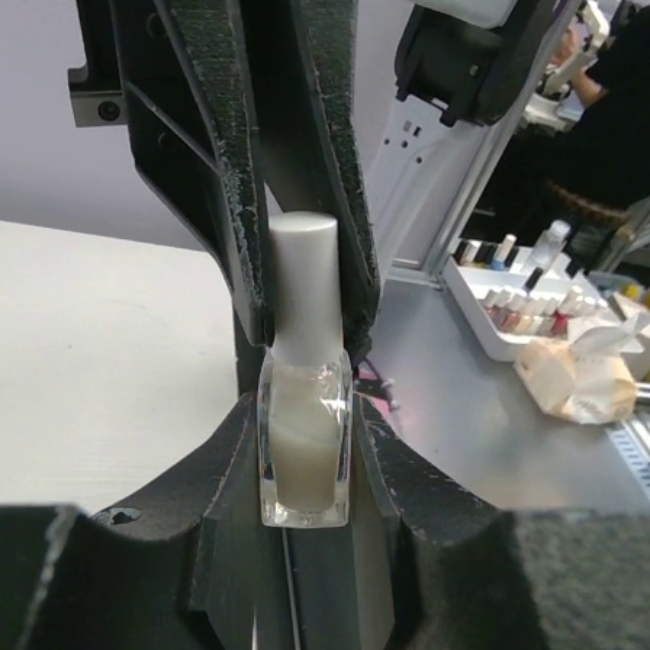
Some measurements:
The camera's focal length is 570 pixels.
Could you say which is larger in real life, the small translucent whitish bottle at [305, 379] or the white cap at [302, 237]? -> the small translucent whitish bottle
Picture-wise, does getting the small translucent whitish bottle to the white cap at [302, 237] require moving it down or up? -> up
